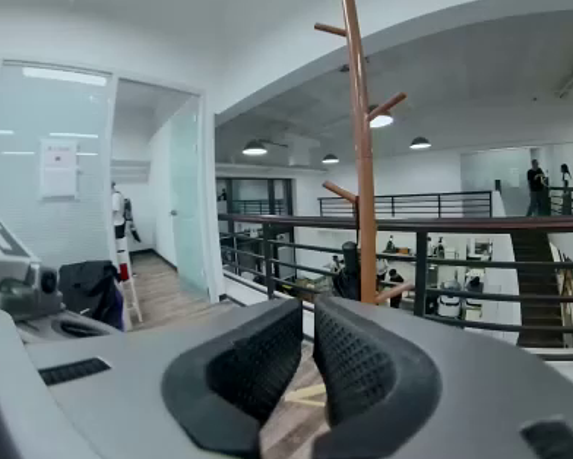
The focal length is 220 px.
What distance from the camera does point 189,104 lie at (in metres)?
2.364

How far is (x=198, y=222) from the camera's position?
256.2 centimetres

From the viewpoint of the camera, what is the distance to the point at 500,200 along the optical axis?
390.8 cm

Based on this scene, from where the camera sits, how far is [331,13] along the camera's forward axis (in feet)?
3.762

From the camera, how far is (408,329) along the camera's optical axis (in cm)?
7.2

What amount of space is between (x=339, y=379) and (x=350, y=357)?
1.4 centimetres

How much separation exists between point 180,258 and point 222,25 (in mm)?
3186

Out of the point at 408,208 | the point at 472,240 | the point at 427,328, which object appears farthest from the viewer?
the point at 408,208

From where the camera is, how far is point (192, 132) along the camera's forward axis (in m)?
2.385

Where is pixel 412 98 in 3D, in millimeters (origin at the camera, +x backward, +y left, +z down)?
(-3646, -2658, -2673)

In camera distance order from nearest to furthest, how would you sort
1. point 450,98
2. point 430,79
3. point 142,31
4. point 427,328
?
point 427,328
point 142,31
point 430,79
point 450,98

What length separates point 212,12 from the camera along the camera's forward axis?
1755 mm

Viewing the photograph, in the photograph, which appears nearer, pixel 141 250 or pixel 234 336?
pixel 234 336

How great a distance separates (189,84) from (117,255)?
193.3cm

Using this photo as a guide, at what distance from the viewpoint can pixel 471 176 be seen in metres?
4.391

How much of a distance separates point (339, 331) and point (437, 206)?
6485 mm

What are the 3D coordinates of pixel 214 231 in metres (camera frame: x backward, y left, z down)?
(-2.617, 0.863, 0.041)

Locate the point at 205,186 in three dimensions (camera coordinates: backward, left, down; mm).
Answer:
(-2450, 941, -473)

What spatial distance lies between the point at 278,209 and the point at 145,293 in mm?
4225

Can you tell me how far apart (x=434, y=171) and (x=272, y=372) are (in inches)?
253.33

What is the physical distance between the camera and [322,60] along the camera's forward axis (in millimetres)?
1324
